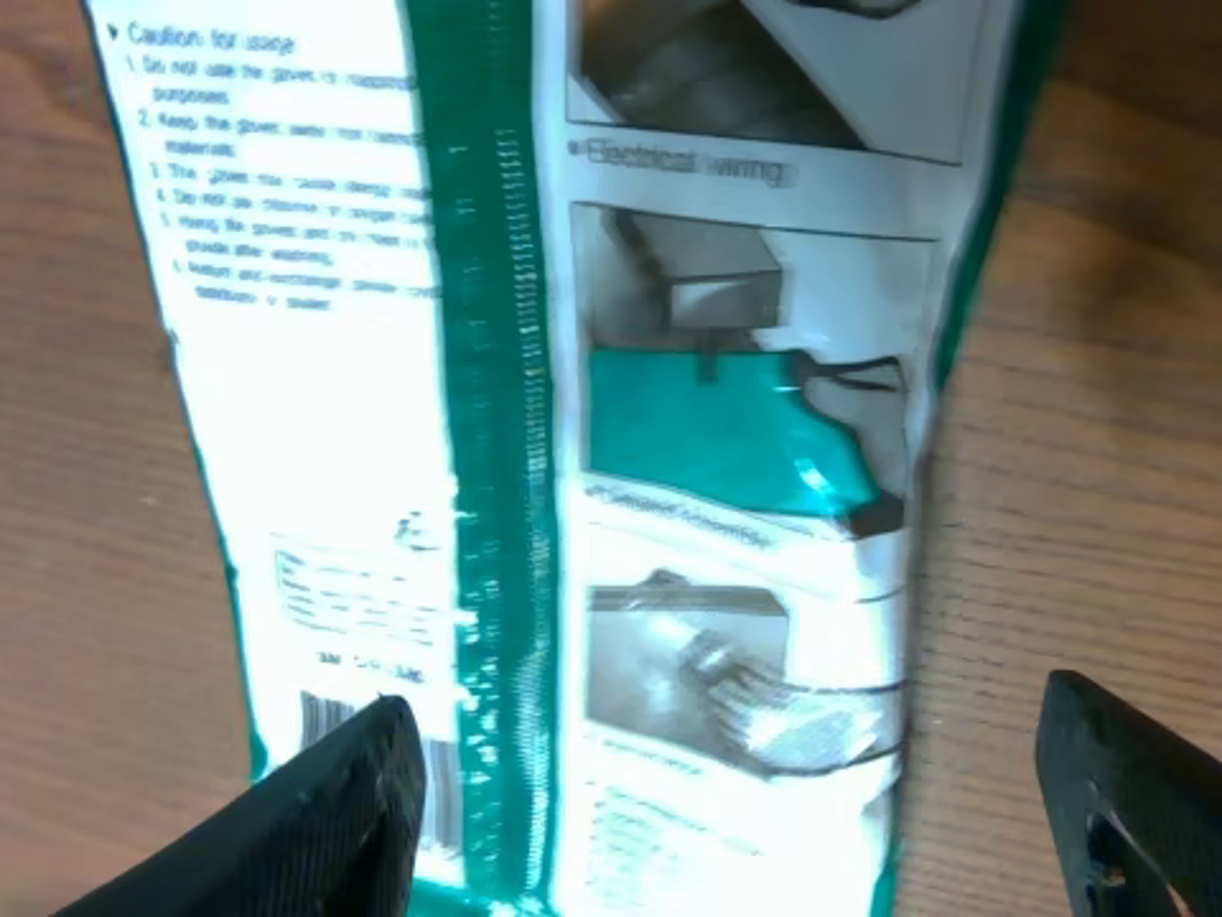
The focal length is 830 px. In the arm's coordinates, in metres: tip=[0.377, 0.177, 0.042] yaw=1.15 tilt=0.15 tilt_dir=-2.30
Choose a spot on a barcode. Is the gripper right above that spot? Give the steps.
Barcode: pixel (444, 839)
Spot straight below the gripper: (754, 547)
Offset right in the picture ≈ -0.070 m
Offset up in the picture ≈ -0.083 m
Picture right, in the arm's axes = (cos(yaw), sin(yaw)) = (cos(1.15), sin(1.15)) = (0.408, 0.913)
Picture up, in the arm's axes = (-sin(yaw), cos(yaw)) = (-0.913, 0.408)
Move = offset right * picture right + offset up * picture up = -0.070 * (0.408, 0.913) + (-0.083) * (-0.913, 0.408) = (0.047, -0.098) m
Target = tip + move = (0.377, 0.177) + (0.047, -0.098) = (0.424, 0.079) m
Distance to move = sqrt(0.047^2 + (-0.098)^2) = 0.109 m
Lined up (within 0.02 m)? 0.109 >= 0.02, so no
